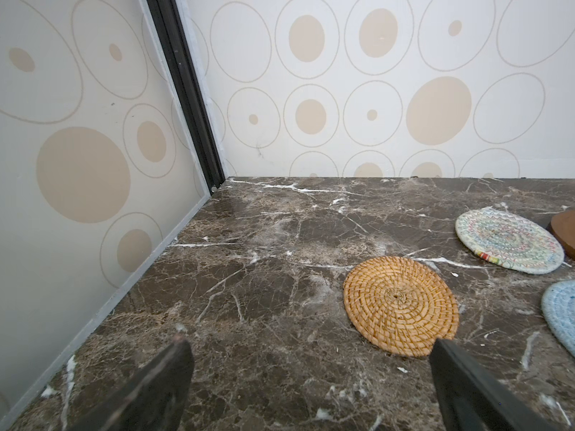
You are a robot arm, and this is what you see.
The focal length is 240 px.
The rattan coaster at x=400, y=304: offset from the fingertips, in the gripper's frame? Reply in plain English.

Measured from the fingertips in the gripper's frame, the rattan coaster at x=400, y=304 lies 86 mm to the right, 85 mm down and 108 mm forward.

